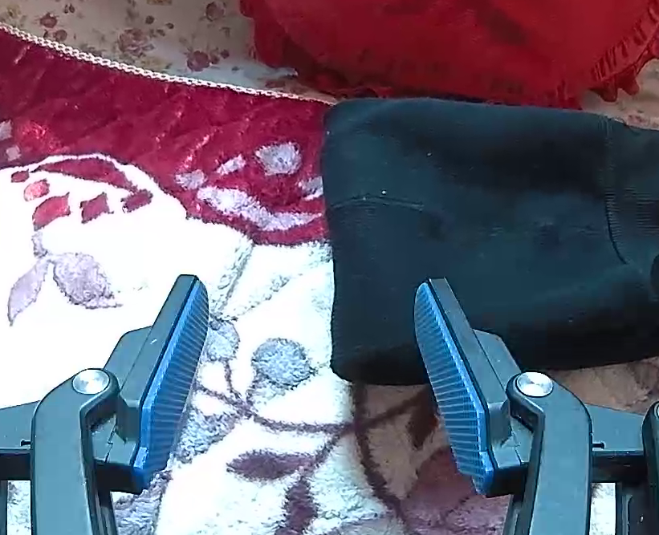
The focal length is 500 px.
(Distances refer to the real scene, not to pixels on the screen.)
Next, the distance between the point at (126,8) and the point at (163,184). ~27 centimeters
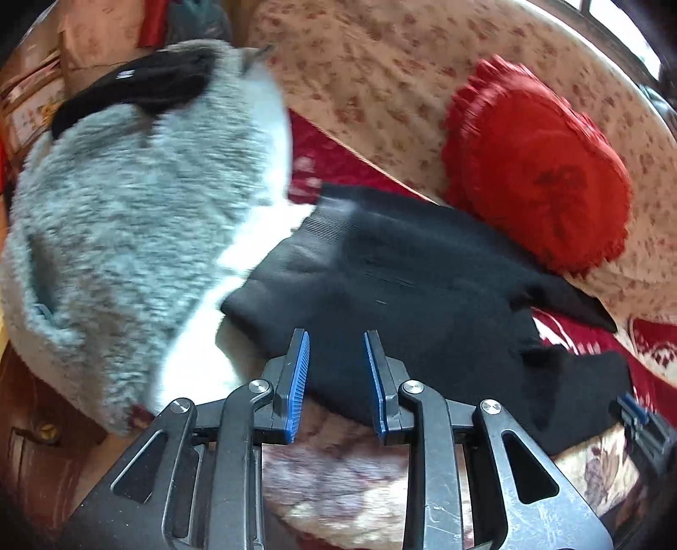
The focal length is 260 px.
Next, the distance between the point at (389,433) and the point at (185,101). ~29 centimeters
